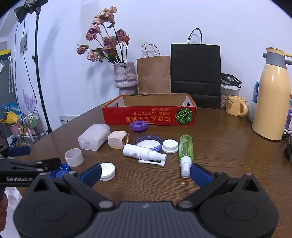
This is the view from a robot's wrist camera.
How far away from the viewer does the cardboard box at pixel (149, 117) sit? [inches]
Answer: 18.0 in
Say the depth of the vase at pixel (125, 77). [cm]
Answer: 72.2 cm
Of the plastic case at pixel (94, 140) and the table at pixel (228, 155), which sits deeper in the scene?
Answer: the plastic case
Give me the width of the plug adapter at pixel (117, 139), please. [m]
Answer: 0.059 m
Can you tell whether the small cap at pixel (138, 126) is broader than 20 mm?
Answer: yes
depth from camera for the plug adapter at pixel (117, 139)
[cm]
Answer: 33.7 cm
